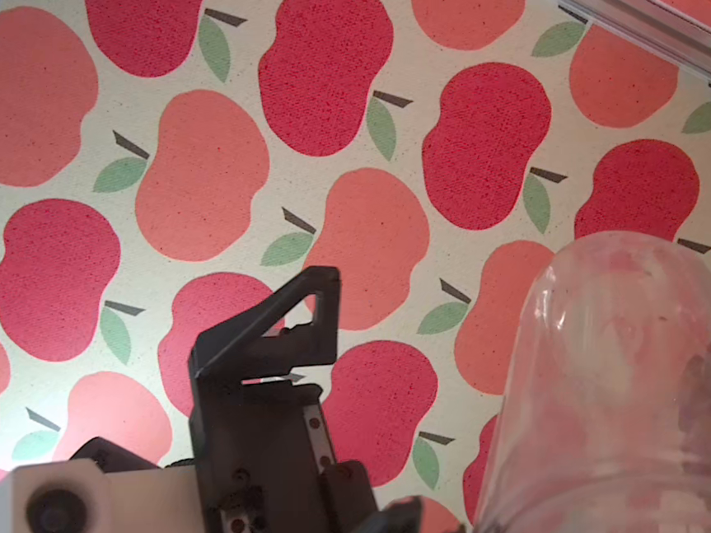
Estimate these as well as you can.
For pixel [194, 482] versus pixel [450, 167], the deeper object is pixel [450, 167].
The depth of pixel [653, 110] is 589 mm.
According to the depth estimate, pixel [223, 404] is 242 mm from the camera.
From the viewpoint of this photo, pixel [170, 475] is 223 mm away.
